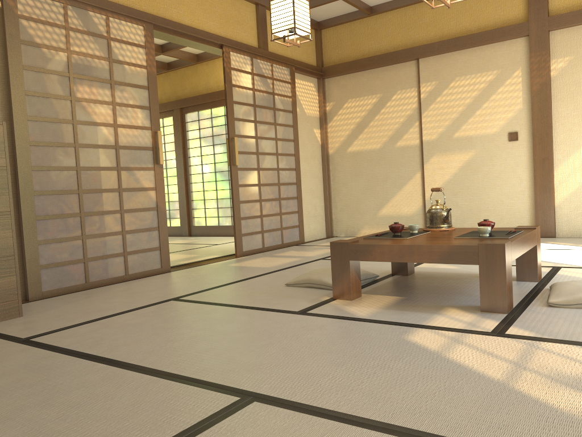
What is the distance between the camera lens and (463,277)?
3.50m

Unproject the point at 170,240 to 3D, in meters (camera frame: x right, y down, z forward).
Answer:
(-1.92, 0.36, 8.06)

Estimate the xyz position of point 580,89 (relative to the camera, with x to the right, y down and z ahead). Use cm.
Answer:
(305, -136, 531)

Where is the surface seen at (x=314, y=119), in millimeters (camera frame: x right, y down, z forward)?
(326, -1364, 6973)

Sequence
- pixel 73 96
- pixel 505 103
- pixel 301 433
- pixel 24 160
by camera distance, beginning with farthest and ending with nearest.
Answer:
pixel 505 103 > pixel 73 96 > pixel 24 160 > pixel 301 433

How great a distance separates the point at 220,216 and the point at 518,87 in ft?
16.0

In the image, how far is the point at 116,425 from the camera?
151 centimetres

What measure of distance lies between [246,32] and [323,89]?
159 cm

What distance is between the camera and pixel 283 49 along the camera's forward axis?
6.41 meters

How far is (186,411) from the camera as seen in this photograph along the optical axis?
158cm

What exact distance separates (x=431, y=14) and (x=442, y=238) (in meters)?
4.20

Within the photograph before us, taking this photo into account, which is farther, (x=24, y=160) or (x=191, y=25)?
(x=191, y=25)

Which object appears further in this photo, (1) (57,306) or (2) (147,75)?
(2) (147,75)

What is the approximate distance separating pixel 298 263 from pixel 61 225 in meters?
2.05

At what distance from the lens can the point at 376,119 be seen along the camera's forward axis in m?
6.70

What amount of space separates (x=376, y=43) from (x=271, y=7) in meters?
3.14

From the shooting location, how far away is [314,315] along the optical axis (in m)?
2.69

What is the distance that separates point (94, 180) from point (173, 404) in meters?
2.85

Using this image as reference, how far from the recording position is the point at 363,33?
6675 millimetres

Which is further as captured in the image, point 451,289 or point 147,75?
point 147,75

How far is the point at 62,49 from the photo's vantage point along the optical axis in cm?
385

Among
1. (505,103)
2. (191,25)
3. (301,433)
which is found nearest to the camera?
(301,433)

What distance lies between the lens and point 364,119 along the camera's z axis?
679 cm
